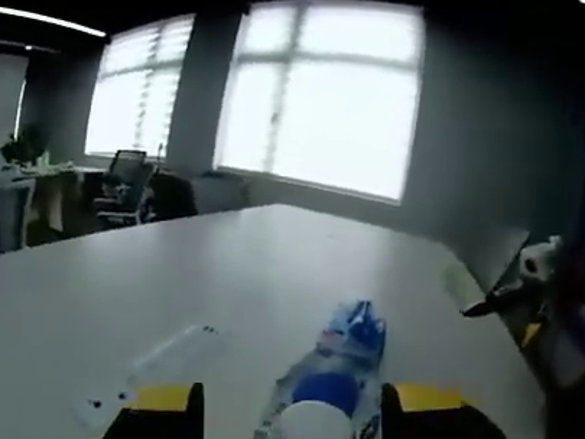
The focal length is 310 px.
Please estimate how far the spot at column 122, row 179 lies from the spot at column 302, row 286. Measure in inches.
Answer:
98.0 inches.
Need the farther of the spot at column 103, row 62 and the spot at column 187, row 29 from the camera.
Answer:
The spot at column 103, row 62.
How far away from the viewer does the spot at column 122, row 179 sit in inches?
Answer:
98.3 inches.
